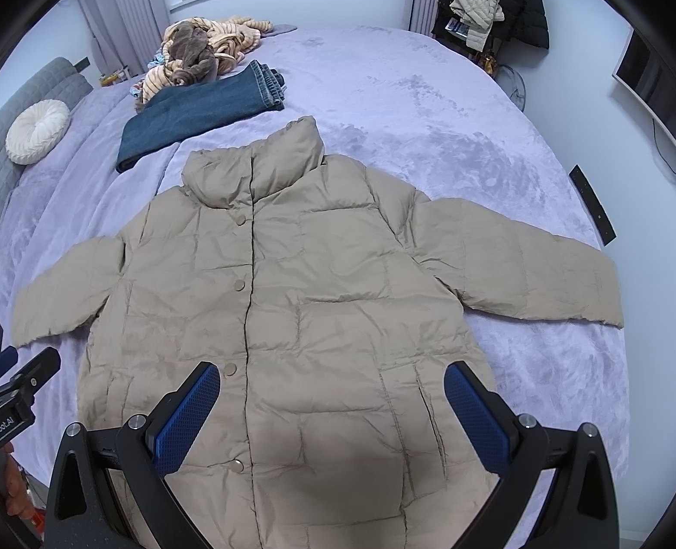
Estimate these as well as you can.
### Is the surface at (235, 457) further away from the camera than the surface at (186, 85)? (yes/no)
no

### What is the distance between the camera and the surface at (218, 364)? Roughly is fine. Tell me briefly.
249 mm, roughly.

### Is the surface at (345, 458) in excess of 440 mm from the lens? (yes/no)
no

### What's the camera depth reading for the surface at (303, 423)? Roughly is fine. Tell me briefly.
I'd say 215 mm.

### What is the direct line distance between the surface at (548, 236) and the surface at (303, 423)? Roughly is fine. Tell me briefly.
Approximately 458 mm.

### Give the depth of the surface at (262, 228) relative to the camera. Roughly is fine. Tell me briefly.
About 341 mm from the camera.

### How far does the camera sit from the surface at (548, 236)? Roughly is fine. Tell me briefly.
340 mm from the camera.

